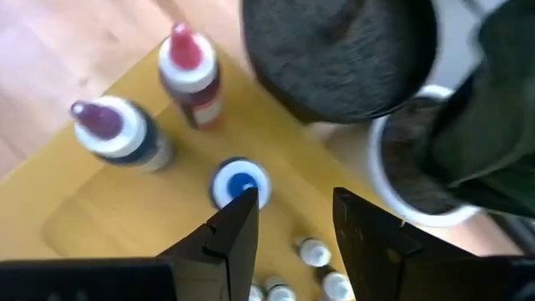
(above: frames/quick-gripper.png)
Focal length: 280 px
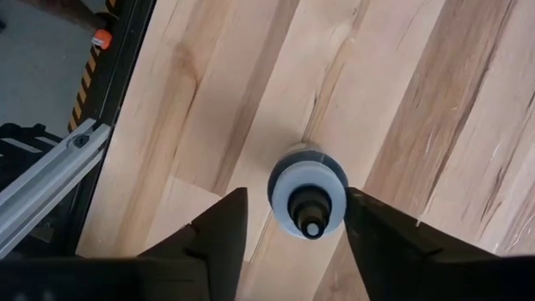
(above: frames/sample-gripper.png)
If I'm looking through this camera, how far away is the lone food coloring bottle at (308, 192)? 9.7 cm
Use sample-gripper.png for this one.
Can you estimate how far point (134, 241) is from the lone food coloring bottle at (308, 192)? 17.6 cm
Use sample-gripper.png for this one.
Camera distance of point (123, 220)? 21.5 cm
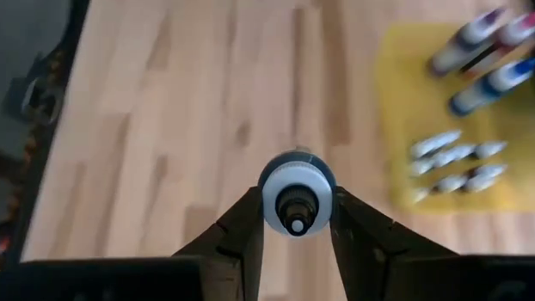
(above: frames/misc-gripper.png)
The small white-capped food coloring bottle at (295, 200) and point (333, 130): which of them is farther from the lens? Point (333, 130)
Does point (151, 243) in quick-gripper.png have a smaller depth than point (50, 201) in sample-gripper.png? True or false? False
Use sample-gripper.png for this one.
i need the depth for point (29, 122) 109.0 cm
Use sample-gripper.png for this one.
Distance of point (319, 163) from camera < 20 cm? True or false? True
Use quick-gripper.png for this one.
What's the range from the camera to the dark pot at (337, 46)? 16.4 cm
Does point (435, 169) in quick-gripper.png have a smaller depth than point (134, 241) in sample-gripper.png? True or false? True
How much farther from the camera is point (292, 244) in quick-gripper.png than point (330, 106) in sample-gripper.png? 4.3 cm
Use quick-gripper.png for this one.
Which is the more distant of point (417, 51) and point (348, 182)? Point (348, 182)
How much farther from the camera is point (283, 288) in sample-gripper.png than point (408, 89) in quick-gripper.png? 4.1 cm
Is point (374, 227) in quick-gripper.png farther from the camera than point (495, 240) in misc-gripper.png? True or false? False
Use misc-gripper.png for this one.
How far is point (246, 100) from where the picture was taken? 40.4 cm
